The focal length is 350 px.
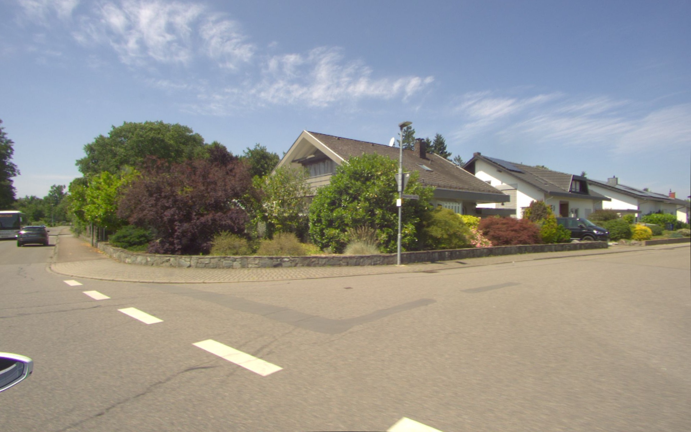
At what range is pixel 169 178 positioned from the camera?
15.6 metres

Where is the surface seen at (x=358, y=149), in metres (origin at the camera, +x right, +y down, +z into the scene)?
(0.87, -4.85, 24.33)

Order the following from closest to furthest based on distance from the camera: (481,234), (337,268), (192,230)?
(337,268), (192,230), (481,234)

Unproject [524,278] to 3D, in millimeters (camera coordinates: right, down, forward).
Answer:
(5035, 1522, 9975)

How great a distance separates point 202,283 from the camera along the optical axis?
9966 mm

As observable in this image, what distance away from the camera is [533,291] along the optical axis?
8008 millimetres

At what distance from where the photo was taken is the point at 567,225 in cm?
2526

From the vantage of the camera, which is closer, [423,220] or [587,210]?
[423,220]

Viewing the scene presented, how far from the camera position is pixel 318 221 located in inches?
676

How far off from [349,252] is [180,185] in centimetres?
824

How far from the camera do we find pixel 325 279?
10.4 metres

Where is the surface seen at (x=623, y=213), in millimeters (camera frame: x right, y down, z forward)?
(30389, -962, 38654)

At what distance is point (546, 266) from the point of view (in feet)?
43.3

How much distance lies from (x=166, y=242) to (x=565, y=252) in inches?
774

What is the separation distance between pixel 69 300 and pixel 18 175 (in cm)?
6560

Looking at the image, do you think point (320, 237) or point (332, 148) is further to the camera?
point (332, 148)

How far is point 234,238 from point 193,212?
9.18 feet

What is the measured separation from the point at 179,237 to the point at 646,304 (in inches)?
585

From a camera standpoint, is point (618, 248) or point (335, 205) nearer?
point (335, 205)

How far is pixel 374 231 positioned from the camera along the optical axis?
1582cm

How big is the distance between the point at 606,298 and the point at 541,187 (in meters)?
28.1

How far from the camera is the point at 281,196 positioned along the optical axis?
20.5 metres

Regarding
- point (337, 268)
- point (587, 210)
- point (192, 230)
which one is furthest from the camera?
point (587, 210)
